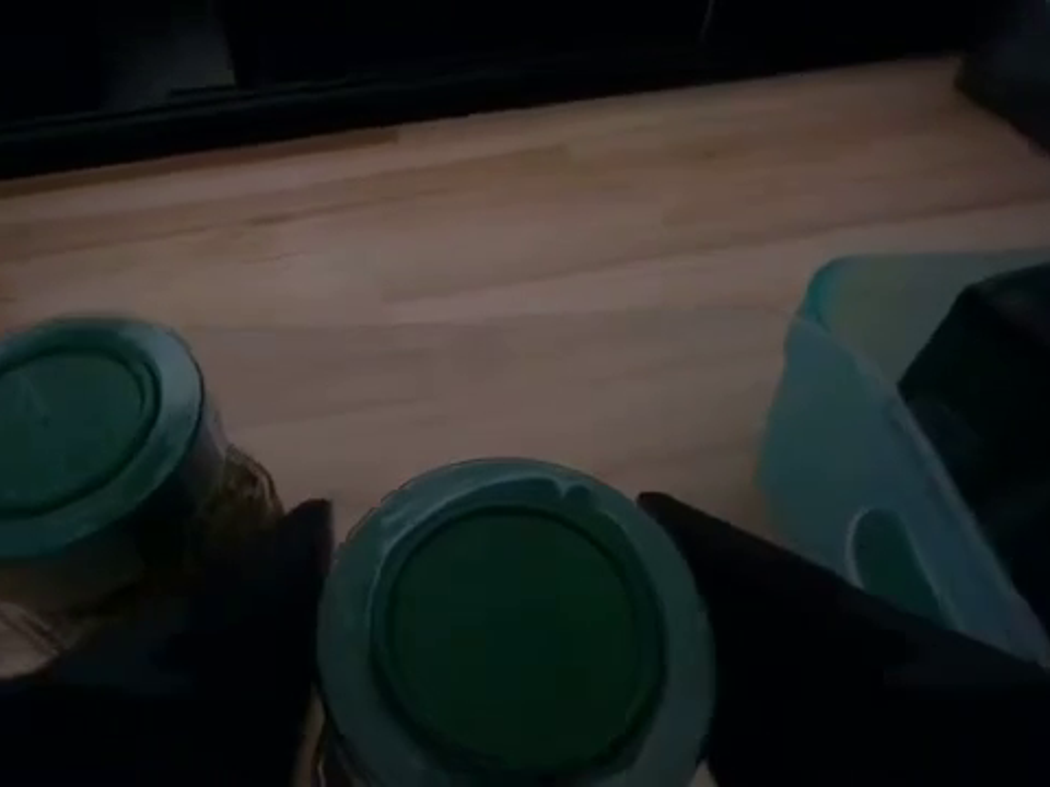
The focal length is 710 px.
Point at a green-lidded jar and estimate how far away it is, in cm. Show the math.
Position in the image: (508, 624)
Endpoints: (318, 623), (709, 623)
Size in the image = 709 - 318 = 391 px
Real size ~ 4.4 cm
Depth = focal length * real size / size in the image = 710 * 4.4 / 391 = 8.0 cm
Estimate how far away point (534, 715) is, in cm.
7.3
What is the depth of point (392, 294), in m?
0.29
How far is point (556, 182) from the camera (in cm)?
33.3
